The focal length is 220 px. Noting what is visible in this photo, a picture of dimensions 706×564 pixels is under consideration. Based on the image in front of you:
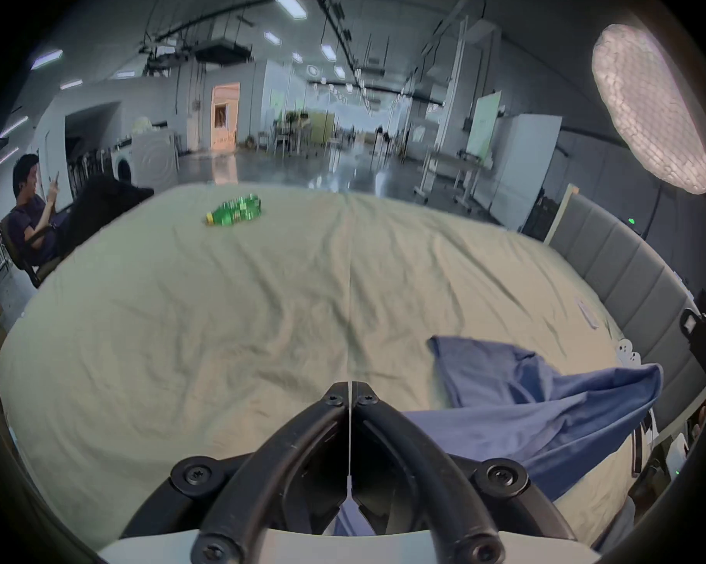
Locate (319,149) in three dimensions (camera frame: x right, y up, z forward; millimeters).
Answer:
(-926, 3764, 5467)

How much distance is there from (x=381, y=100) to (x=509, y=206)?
5007 millimetres

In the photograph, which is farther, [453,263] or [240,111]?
[240,111]

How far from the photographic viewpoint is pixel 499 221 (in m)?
2.741

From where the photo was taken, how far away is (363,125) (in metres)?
5.345

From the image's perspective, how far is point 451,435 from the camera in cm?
18.8

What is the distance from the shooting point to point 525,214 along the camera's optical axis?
2150 millimetres

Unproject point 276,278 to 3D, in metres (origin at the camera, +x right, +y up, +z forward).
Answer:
(-0.131, 0.006, 0.366)

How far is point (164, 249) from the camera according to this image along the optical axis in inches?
15.02

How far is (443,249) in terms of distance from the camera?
56.2cm

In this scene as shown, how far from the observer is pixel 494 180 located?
114.54 inches

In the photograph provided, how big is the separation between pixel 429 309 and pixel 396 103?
7.063 metres

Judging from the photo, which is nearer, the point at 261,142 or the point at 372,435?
the point at 372,435

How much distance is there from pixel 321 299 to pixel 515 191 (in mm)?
3300

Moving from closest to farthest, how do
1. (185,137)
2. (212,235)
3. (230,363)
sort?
(230,363) → (212,235) → (185,137)

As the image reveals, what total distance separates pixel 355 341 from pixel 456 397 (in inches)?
6.13

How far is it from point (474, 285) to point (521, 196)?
9.383ft

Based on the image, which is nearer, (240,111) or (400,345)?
(400,345)

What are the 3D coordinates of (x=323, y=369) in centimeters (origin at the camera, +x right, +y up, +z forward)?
(-3.5, -10.4, 24.7)

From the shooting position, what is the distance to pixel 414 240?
0.572m

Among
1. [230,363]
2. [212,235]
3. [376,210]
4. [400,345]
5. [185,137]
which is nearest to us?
[230,363]

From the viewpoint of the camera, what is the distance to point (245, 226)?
505mm

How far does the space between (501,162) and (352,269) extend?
3.769 metres
